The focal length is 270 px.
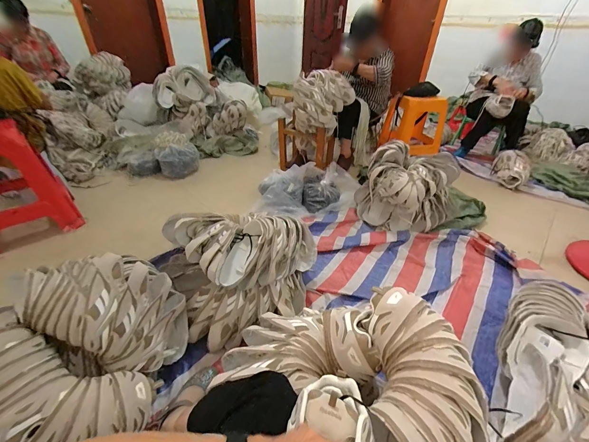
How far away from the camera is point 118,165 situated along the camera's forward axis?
166.4 centimetres

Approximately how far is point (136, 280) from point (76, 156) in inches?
76.21

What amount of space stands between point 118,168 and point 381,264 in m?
1.659

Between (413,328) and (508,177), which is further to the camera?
(508,177)

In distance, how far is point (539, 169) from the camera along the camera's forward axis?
1725mm

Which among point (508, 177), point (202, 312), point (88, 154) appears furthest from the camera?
point (88, 154)

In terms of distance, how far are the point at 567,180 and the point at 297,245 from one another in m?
1.813

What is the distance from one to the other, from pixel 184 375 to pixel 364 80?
1765 mm

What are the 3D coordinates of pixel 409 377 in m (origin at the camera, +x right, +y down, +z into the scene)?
(0.202, 0.275, 0.466)

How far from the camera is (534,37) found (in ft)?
5.583

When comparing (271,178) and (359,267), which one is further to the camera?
(271,178)

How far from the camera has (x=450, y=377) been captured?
1.477 ft

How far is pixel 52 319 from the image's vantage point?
665 millimetres

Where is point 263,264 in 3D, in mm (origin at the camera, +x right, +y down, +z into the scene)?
(-100, 140, 855)

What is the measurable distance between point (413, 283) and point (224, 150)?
1.594 m

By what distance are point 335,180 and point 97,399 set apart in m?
1.279

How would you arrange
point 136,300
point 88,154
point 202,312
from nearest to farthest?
point 136,300
point 202,312
point 88,154

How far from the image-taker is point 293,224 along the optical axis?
943 mm

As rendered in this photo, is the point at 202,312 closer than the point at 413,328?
No

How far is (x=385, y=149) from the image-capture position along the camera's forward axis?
1.253 m

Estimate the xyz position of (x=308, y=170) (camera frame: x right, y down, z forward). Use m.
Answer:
(0.087, -0.300, 1.589)

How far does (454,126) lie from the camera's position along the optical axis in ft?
7.628

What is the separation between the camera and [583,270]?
1124mm
